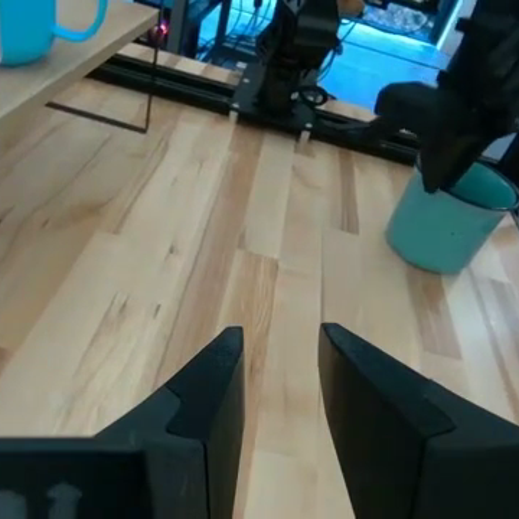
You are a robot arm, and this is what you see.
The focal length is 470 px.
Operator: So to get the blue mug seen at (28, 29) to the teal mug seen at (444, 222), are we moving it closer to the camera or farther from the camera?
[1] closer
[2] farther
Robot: [2] farther
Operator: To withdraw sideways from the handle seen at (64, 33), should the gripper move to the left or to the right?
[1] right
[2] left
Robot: [1] right
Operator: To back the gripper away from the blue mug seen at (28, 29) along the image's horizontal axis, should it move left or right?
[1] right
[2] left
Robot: [1] right
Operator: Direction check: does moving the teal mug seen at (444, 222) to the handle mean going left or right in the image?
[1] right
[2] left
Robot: [2] left
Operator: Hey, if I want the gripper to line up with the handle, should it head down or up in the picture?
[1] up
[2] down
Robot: [1] up
